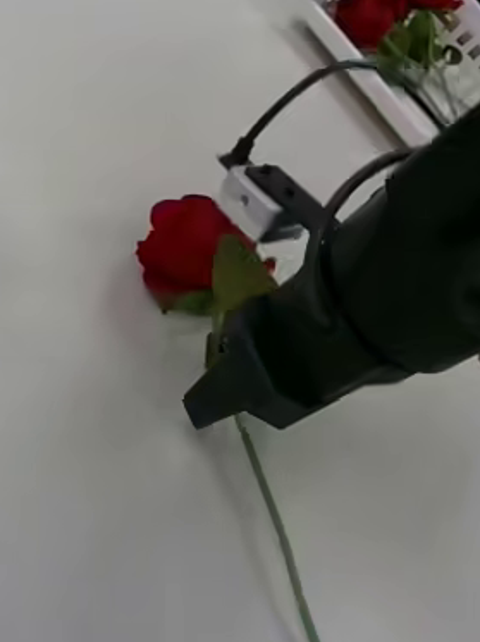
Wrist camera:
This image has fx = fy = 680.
[request] Next: the surface at x=477, y=333 or the surface at x=33, y=257, which is closer to the camera?
[reply] surface at x=477, y=333
[request] How far is the surface at x=33, y=257 located from the surface at x=190, y=420? Give it in millimeters.
[reply] 136
[request] Compared to the surface at x=155, y=532, how much farther from the lens is the surface at x=391, y=603? Give it in millimeters.
[reply] 74
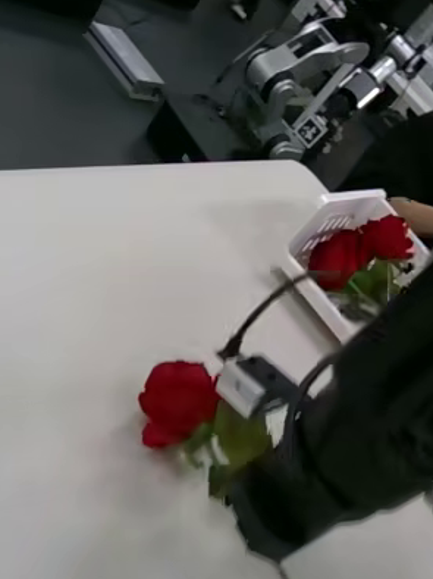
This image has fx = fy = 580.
[request] Next: the surface at x=382, y=11 or the surface at x=151, y=404, which is closer to the camera?
[reply] surface at x=151, y=404
[request] How far is the surface at x=75, y=534 located from the surface at x=238, y=105? Give it in millimeters.
[reply] 2391
[request] Compared to the surface at x=421, y=398, how much farther from the lens is the surface at x=350, y=55? Give it in millimeters.
[reply] 1893
